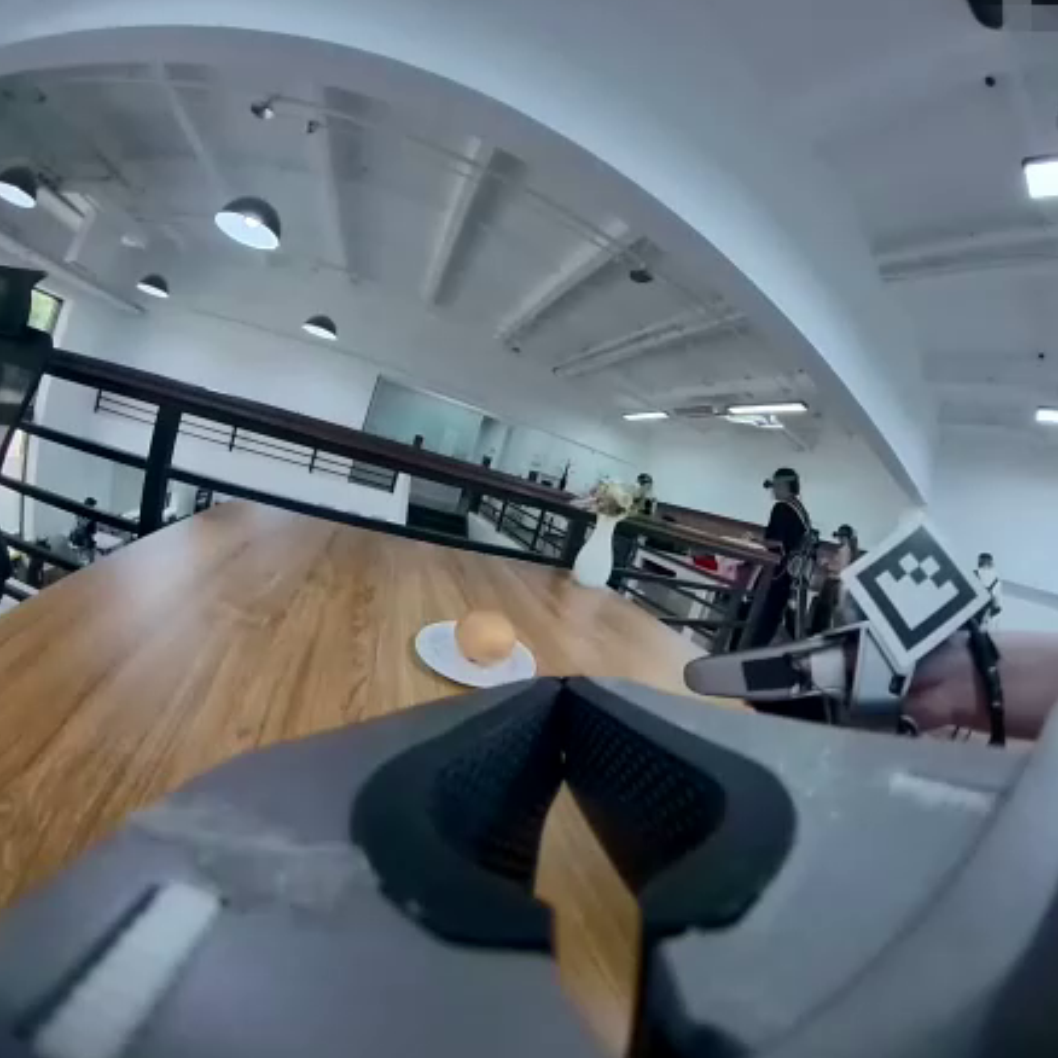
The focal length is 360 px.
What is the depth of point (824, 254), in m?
1.785
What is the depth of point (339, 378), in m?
5.242
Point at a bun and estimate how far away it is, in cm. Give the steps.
Pixel: (484, 636)
Edge pixels: (457, 638), (518, 638)
Size in pixels = 518 - 457 = 61 px
Real size ≈ 7.1 cm
Distance = focal length * real size / size in pixels = 360 * 7.1 / 61 = 41.9 cm
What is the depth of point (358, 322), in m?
5.173
